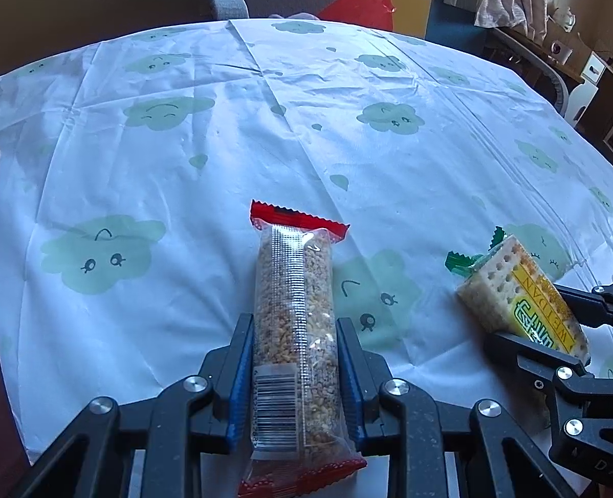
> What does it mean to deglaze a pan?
Loosening browned bits with liquid
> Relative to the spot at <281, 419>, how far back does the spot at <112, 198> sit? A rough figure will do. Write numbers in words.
Six centimetres.
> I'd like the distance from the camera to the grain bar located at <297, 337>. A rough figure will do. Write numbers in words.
Ten centimetres.
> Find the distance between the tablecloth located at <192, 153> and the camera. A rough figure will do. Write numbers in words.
Eighteen centimetres.
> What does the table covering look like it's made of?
Thin plastic
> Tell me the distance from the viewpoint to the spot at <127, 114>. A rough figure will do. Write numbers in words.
Nineteen centimetres.
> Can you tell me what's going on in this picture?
Black gripper fingers are around a wrapped grain bar on a table covered with a cloud-patterned cloth, with another packaged snack held by a second gripper at the right.
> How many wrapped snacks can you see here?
There are two wrapped snacks.
